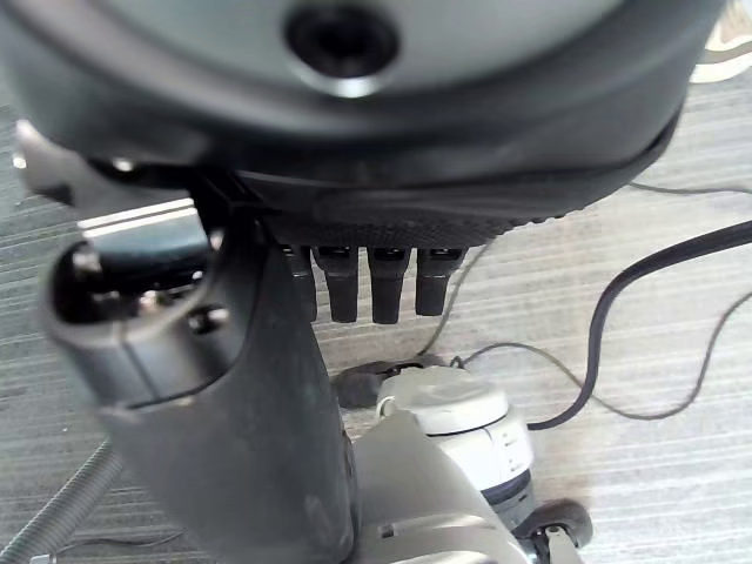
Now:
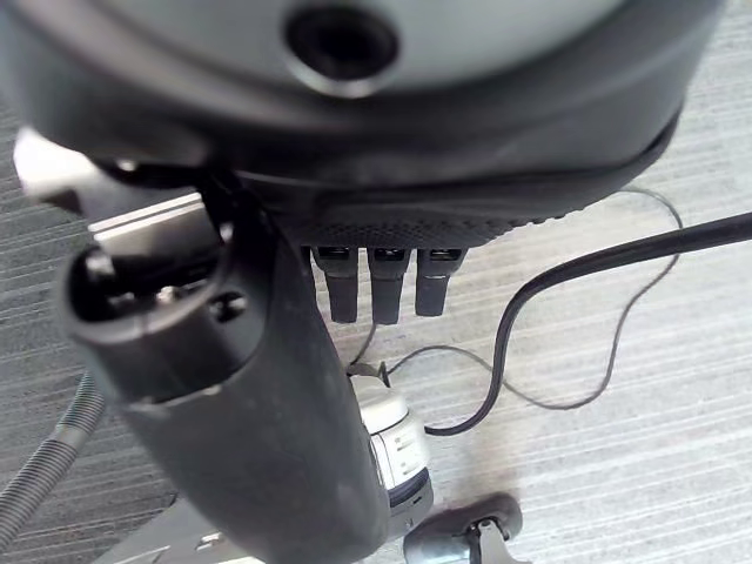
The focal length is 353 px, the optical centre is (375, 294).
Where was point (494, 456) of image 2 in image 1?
[564, 461]
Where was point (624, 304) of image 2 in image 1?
[722, 313]
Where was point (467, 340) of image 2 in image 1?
[543, 339]
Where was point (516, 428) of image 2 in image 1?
[591, 435]
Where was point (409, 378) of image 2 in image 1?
[478, 374]
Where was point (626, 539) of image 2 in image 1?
[702, 561]
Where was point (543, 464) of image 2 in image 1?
[618, 475]
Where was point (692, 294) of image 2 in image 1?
out of view
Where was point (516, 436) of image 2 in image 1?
[590, 443]
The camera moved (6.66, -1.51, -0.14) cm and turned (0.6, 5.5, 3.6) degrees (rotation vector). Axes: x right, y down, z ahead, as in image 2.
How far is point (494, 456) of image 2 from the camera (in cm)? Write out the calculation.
Same point in image 1: (564, 461)
Lens distortion: small
Corrected for the turn = (564, 461) rotated by (-0.6, -5.5, -3.6) degrees = (533, 447)
Parallax in x = 533 - 494 = 39 px
Pixels from centre = 533 - 375 = 158 px
Depth = (focal length · move right - pixels from centre · move ahead) / parallax = (353 · 6.66 - 158 · (-0.14)) / 39 = (2350.98 - (-22.12)) / 39 = 2373.1 / 39 = 60.8 cm
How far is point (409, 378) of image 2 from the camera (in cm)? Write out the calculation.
Same point in image 1: (478, 374)
Lens distortion: small
Corrected for the turn = (478, 374) rotated by (-0.6, -5.5, -3.6) degrees = (447, 371)
Parallax in x = 447 - 409 = 38 px
Pixels from centre = 447 - 375 = 72 px
Depth = (focal length · move right - pixels from centre · move ahead) / parallax = (353 · 6.66 - 72 · (-0.14)) / 38 = (2350.98 - (-10.08)) / 38 = 2361.06 / 38 = 62.1 cm
